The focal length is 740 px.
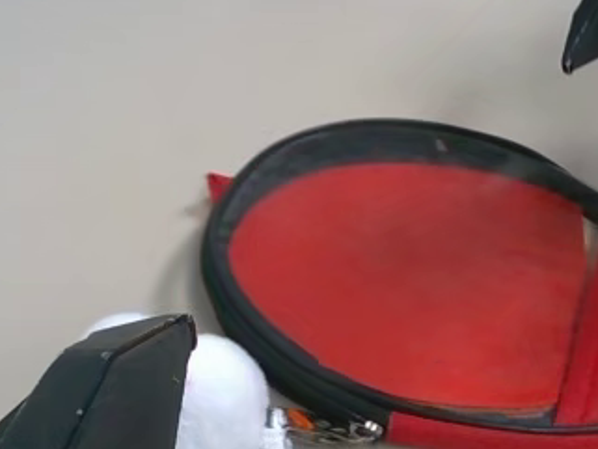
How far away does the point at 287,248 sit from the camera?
29.4cm

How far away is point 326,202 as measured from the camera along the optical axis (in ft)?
1.04

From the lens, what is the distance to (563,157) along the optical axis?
1.209ft

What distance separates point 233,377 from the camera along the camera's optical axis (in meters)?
0.22

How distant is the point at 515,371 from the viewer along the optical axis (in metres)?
0.24

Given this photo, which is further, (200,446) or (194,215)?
(194,215)

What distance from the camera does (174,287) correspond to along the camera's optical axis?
292mm

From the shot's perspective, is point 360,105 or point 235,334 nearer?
point 235,334

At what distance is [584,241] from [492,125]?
0.345 feet

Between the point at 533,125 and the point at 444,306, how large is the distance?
16.3 cm

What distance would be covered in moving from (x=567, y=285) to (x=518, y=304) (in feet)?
0.08

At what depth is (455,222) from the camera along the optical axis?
311 mm

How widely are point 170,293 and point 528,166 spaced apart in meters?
0.18

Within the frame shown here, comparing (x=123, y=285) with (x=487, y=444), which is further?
(x=123, y=285)

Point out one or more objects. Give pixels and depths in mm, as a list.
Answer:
- table tennis paddle (407, 284): 280 mm

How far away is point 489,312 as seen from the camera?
0.880 ft

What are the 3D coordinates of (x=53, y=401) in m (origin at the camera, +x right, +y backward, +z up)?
(-0.023, -0.072, -0.017)

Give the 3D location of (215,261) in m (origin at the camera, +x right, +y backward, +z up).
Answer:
(-0.031, -0.281, -0.014)
